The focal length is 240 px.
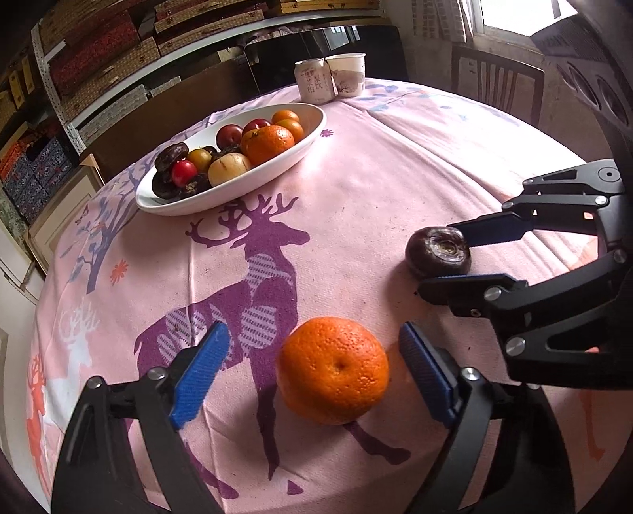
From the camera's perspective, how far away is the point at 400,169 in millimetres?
207

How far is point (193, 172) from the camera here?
0.226 m

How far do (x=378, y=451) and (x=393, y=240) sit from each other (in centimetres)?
12.8

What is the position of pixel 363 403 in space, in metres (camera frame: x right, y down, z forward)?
(0.018, 0.052, 0.076)

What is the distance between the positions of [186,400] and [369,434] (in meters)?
0.080

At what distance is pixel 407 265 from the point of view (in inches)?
5.32

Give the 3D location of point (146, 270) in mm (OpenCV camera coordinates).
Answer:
(-160, 10, 194)

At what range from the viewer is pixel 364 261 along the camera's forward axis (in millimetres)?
153

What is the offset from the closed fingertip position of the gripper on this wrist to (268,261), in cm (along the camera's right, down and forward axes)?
(-3.1, -3.4, 3.8)

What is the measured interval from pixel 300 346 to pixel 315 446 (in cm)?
5.6

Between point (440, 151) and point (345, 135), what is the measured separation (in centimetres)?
11.8

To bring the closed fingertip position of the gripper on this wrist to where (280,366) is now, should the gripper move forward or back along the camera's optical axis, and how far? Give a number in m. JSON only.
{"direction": "back", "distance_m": 0.042}

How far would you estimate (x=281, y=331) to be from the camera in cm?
13.5

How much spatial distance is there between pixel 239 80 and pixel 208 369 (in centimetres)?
124.1

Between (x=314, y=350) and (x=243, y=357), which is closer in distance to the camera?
(x=314, y=350)

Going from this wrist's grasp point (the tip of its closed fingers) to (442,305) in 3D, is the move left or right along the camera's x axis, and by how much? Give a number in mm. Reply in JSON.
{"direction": "right", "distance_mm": 72}

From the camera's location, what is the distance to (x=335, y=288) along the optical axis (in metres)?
0.145

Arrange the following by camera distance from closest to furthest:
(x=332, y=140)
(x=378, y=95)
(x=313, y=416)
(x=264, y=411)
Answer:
1. (x=313, y=416)
2. (x=264, y=411)
3. (x=332, y=140)
4. (x=378, y=95)

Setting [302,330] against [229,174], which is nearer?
[302,330]

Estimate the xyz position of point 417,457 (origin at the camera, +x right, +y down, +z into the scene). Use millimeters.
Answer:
(47, 89, 75)

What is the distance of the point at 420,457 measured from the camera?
0.074 metres

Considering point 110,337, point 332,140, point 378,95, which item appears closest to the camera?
point 110,337

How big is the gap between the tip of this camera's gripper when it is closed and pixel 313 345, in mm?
45

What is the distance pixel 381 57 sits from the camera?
99.7 cm

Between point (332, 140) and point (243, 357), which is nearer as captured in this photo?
point (243, 357)

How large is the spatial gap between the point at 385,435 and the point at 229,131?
33.8 centimetres

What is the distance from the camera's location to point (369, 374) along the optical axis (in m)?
0.079
